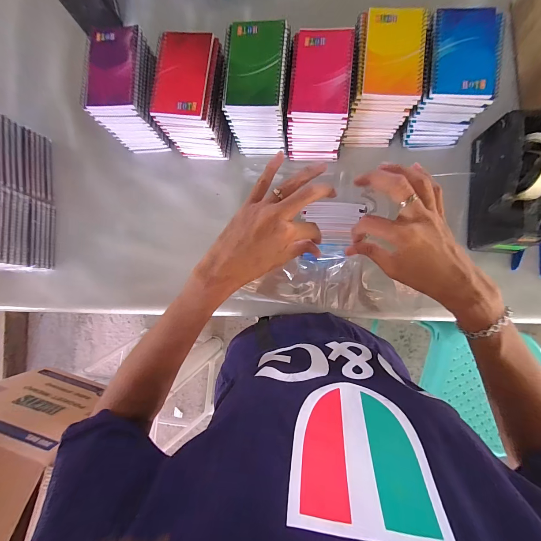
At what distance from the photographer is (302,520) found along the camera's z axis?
0.17 m

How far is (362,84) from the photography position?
0.39 m

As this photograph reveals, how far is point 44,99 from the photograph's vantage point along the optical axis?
0.55m

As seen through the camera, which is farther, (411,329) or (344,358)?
(411,329)

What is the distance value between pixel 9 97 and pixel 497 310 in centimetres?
87.1

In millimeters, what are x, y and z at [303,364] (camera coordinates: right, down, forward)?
(36, 102, 300)

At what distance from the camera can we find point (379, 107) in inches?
16.34

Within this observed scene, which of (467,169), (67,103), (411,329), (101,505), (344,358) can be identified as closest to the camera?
(101,505)

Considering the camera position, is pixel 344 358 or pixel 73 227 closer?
pixel 344 358

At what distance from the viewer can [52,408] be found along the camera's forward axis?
604 mm

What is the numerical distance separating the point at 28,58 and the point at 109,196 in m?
0.31

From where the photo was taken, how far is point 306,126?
426 mm

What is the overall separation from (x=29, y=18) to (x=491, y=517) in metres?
0.93

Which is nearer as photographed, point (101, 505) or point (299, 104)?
point (101, 505)

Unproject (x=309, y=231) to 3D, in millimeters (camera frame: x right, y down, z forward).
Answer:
(41, -42, 290)

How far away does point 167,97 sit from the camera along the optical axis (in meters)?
0.41

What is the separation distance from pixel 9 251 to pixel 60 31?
0.44 metres

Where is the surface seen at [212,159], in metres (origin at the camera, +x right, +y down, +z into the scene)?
(-0.112, -0.214, 0.531)

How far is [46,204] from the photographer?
52.6 centimetres

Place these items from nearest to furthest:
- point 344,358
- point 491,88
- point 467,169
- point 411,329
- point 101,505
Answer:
point 101,505
point 344,358
point 491,88
point 467,169
point 411,329

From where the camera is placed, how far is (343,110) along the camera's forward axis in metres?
0.39

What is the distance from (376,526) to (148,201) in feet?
1.84

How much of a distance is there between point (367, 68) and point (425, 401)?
1.410 feet
